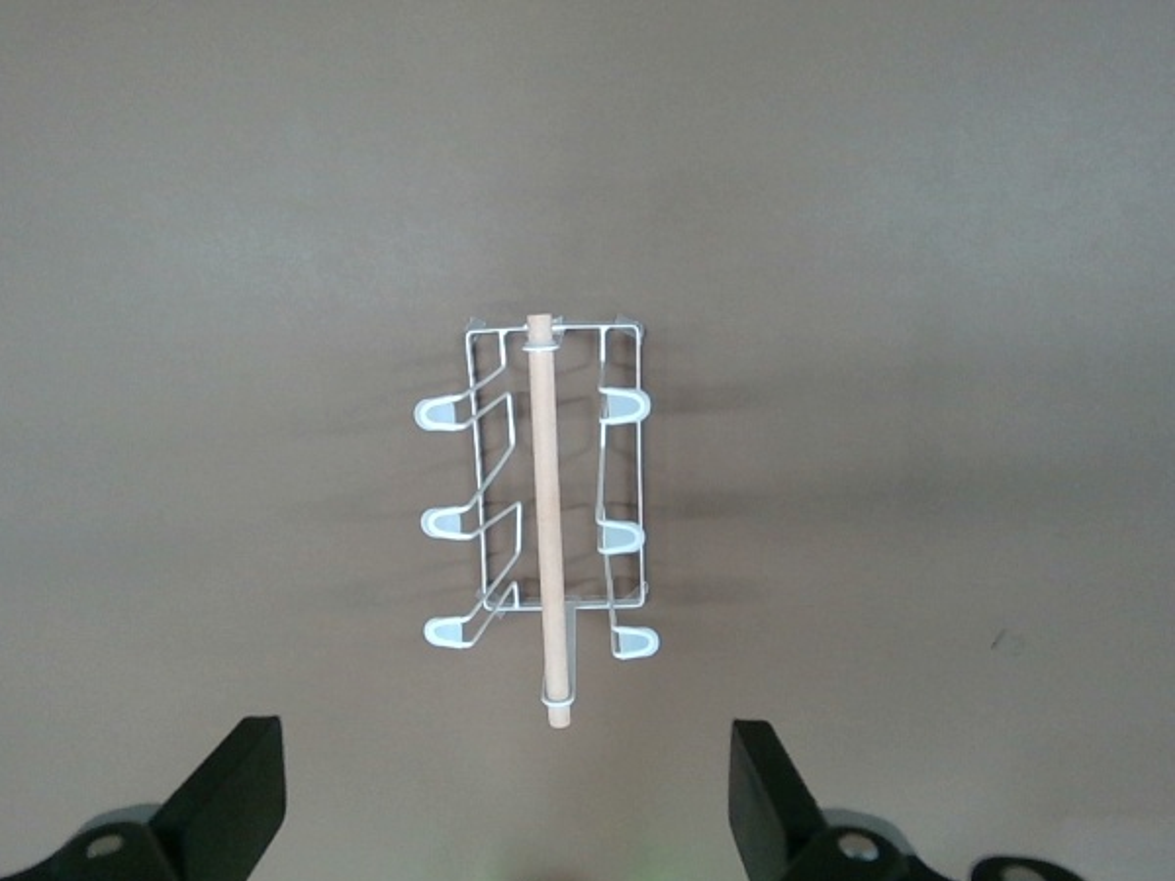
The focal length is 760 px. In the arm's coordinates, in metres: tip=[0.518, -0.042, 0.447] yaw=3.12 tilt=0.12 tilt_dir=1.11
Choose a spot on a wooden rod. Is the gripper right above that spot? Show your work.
Wooden rod: pixel (541, 367)
Going straight down, the gripper lands at: (560, 493)
Offset right in the image ~ -0.010 m
Offset up in the image ~ 0.073 m
Image right, in the arm's axes = (cos(yaw), sin(yaw)) = (cos(3.12), sin(3.12)) = (-1.000, 0.022)
Image up, in the arm's axes = (-sin(yaw), cos(yaw)) = (-0.022, -1.000)
Move = offset right * image right + offset up * image up = -0.010 * (-1.000, 0.022) + 0.073 * (-0.022, -1.000) = (0.008, -0.073) m
Goal = tip + move = (0.518, -0.042) + (0.008, -0.073) = (0.526, -0.115) m
Length of the move = sqrt(0.008**2 + (-0.073)**2) = 0.073 m
Lined up (within 0.02 m)? 0.073 >= 0.02, so no
